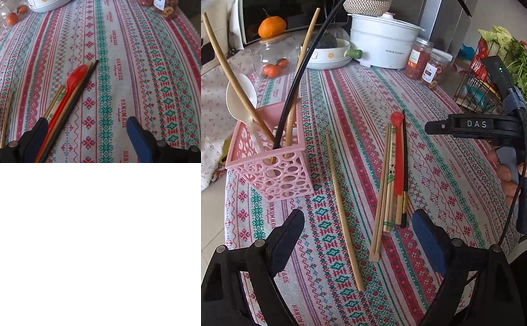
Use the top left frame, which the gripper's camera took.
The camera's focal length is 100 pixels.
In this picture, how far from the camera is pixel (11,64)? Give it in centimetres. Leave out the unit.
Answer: 24.8
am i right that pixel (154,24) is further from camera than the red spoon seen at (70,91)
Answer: Yes
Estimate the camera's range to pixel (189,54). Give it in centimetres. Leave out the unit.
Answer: 19.0
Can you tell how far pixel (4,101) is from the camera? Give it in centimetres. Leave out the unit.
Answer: 20.4
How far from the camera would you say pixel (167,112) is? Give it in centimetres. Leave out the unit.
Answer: 15.7
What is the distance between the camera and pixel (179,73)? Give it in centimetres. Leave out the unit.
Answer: 17.9
